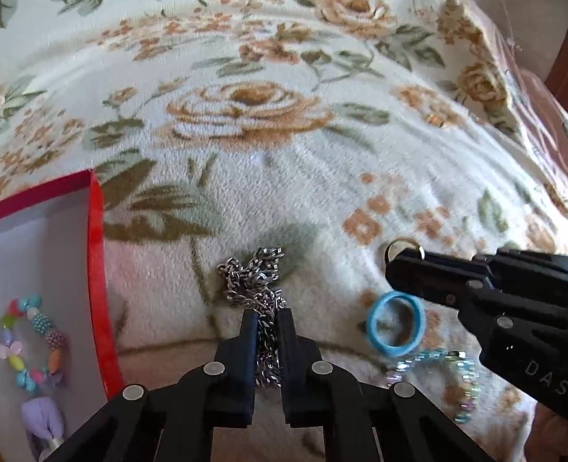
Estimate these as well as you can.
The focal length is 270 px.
- Along the camera's viewing axis, how much farther is point 214,102 than point 281,422? No need to be exact. Reply in plain English.
- The distance from the camera to point 214,102 exceeds that to point 281,422 by 119 millimeters.
- Along the camera's viewing axis, how much farther is point 423,368 than point 241,380? No need to be exact. Reply in plain English.
- The distance from the camera to point 423,368 exceeds that to point 241,380 by 47 millimeters.
- Along the camera's viewing axis, how much farther is point 325,38 than point 75,406? No need to be exact. Reply in plain English.
- The distance from the camera to point 325,38 exceeds that to point 75,406 by 289 millimeters.
- Tell me the distance between the camera and point 181,41. No need to be exact. Reply in plain English.
- Point 181,41 is at a depth of 285 millimeters.
- need distance point 325,38 to point 181,41
No need to be exact. Reply in plain English.
- The vector from point 325,38 to point 181,41 has a length of 239 millimeters.
